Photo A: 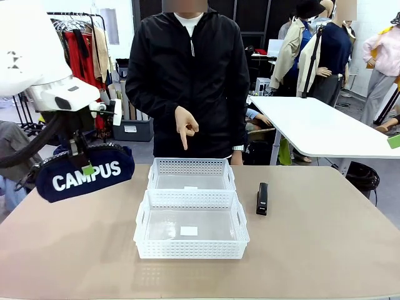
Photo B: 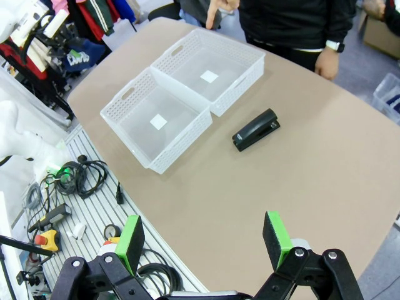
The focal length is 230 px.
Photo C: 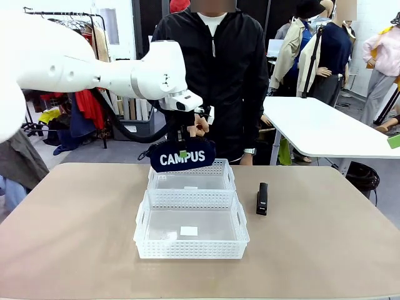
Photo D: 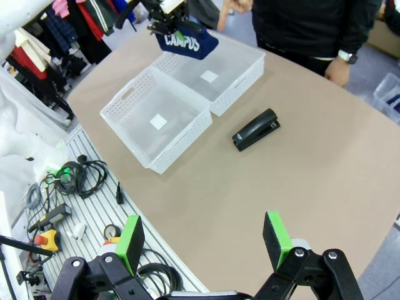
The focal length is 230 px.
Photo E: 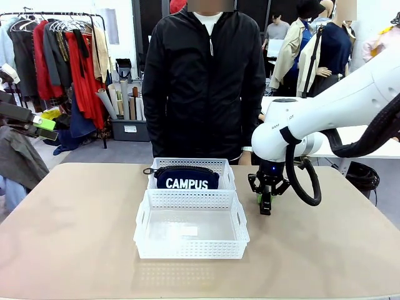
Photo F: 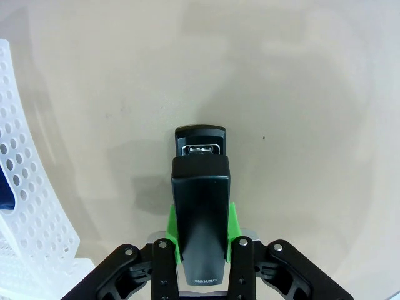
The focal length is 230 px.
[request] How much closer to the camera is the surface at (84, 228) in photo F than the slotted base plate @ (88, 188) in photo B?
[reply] 63.5 cm
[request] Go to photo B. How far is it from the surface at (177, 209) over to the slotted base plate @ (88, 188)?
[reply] around 48.6 cm
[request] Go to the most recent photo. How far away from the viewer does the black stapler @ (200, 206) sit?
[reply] around 10.1 cm
